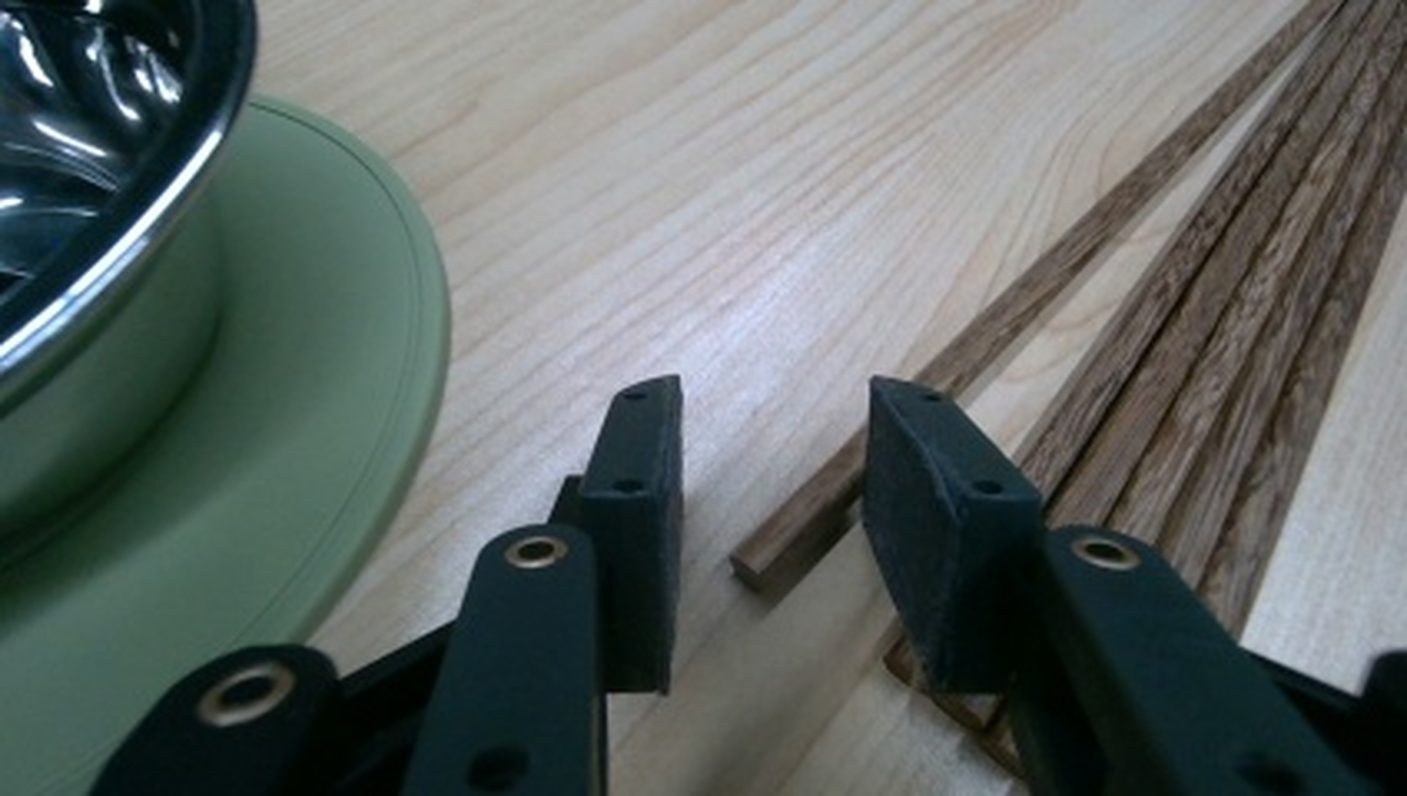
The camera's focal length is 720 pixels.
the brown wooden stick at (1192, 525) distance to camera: 110 mm.
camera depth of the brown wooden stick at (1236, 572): 107 mm.
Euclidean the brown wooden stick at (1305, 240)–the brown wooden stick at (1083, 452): 76 mm.
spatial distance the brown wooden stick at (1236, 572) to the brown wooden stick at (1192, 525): 8 mm.
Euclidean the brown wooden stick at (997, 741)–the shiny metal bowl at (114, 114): 163 mm.
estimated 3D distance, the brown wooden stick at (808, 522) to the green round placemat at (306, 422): 81 mm.
